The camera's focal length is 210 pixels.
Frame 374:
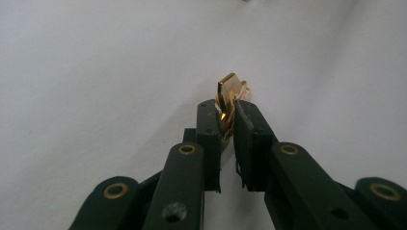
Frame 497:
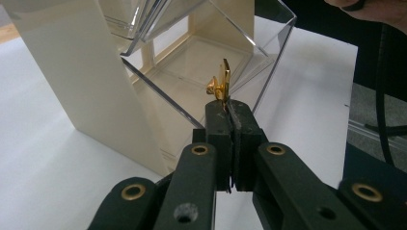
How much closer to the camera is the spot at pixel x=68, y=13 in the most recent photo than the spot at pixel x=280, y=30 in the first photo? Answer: 32 millimeters
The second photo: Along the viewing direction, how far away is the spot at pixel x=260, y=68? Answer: 338 millimeters
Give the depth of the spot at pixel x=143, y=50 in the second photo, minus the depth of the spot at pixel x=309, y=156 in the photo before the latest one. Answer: 222 millimeters
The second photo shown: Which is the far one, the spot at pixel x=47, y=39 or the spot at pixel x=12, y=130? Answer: the spot at pixel x=12, y=130
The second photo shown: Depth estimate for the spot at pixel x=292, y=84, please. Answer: 318 millimeters
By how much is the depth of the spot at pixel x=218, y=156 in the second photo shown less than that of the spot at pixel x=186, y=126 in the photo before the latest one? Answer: 36 millimeters
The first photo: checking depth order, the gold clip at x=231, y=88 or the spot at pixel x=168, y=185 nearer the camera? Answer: the spot at pixel x=168, y=185
